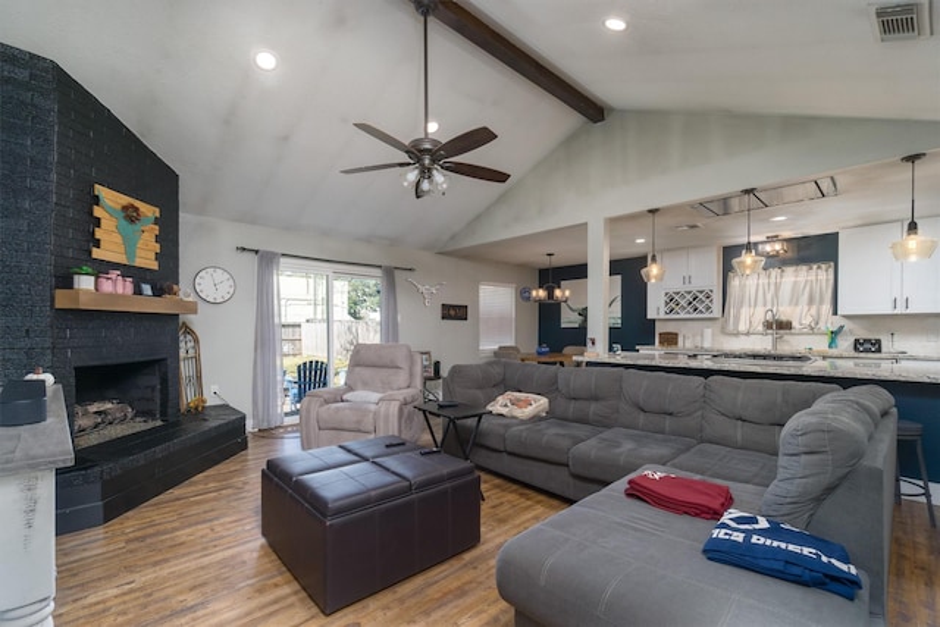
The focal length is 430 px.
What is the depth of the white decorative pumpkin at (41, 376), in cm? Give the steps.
Endpoints: (27, 374), (54, 384)
Real span ≈ 17.8 cm
Apparent span = √((54 − 27)² + (384 − 374)²) = 29 px
Distance = focal length × real span / apparent span = 430 × 17.8 / 29 = 263.9 cm
